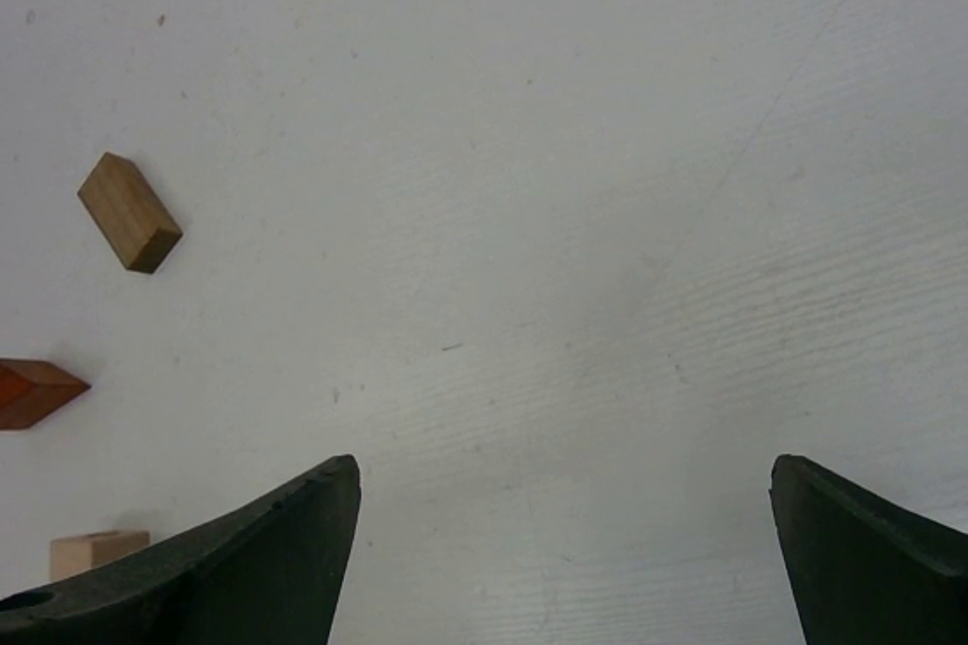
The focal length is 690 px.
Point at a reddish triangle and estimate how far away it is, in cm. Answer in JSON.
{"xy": [32, 391], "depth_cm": 34.4}
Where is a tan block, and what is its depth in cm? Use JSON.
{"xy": [128, 211], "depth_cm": 33.9}
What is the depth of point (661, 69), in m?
0.258
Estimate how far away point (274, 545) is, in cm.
10.9
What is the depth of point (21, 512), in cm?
37.9
